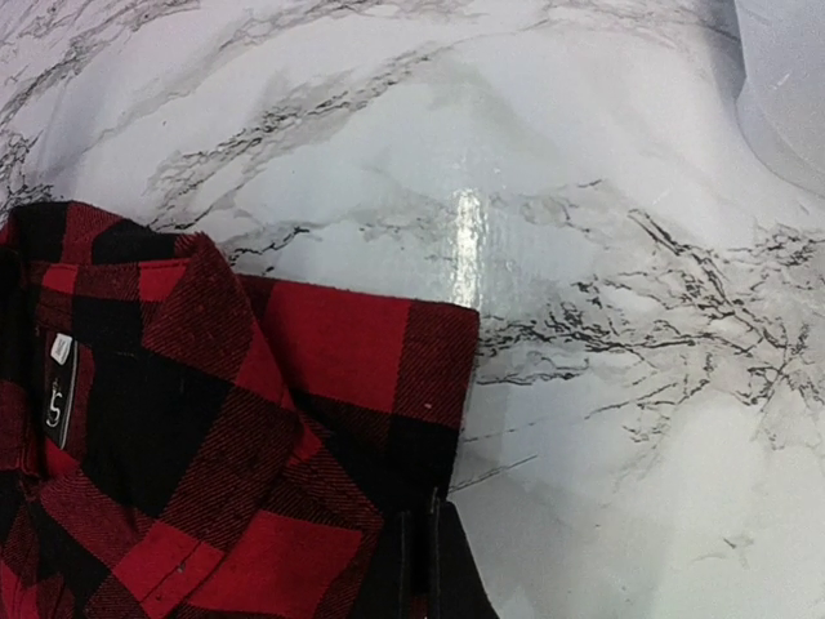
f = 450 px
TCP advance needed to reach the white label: 3.7 centimetres
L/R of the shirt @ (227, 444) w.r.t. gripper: Left
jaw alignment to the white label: 11.2 centimetres left, 2.5 centimetres up
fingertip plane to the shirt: 1.1 centimetres
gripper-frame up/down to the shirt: 1.6 centimetres up
